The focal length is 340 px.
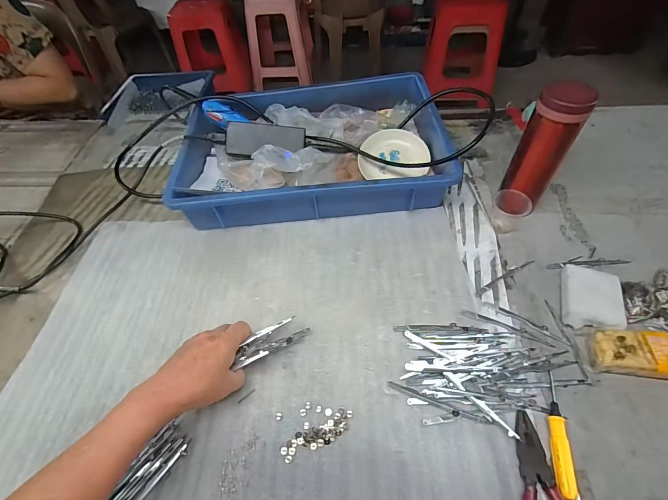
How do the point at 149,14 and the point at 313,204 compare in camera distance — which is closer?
the point at 313,204

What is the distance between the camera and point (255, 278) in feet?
1.600

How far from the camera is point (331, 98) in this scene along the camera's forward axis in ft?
2.103

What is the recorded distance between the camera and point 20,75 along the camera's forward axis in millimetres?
793

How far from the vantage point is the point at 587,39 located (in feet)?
5.894

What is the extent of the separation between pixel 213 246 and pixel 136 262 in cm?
11.5

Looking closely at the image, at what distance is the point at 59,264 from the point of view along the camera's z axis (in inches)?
20.49

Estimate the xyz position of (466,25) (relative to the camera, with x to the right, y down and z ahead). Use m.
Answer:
(0.531, -0.903, 1.366)

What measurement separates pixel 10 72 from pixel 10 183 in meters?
0.348

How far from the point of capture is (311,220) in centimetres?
54.7

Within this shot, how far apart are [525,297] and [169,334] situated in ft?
1.532

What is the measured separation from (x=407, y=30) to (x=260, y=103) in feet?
5.681

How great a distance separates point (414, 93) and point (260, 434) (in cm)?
59.0

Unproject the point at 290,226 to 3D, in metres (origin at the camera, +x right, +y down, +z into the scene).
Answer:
(-0.069, -0.038, 0.543)

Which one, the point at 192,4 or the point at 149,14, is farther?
the point at 149,14

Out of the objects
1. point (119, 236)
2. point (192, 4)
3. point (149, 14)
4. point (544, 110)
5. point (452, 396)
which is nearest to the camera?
point (452, 396)

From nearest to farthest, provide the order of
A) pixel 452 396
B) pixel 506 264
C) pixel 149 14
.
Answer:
pixel 452 396
pixel 506 264
pixel 149 14

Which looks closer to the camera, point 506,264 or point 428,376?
point 428,376

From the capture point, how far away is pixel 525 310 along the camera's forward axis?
1.423ft

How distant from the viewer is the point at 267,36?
1796 millimetres

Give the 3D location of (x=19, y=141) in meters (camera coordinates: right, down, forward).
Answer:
(-0.652, -0.224, 0.705)

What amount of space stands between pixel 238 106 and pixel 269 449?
1.783 feet

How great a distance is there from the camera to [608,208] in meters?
0.519
